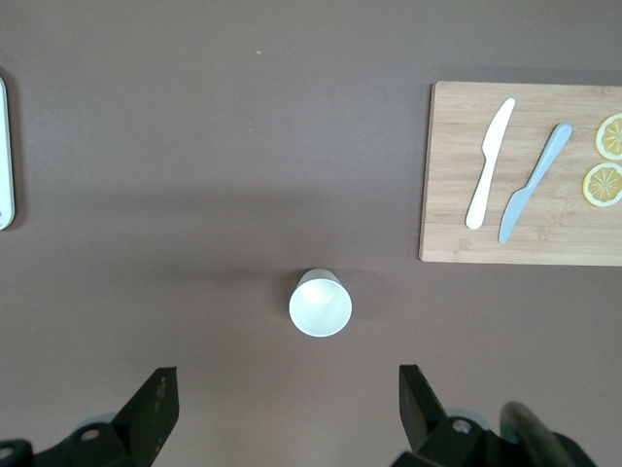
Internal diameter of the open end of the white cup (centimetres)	7
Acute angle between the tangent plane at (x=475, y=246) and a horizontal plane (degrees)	1
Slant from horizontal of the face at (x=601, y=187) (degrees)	1
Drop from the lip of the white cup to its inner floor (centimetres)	7
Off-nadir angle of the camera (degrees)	10
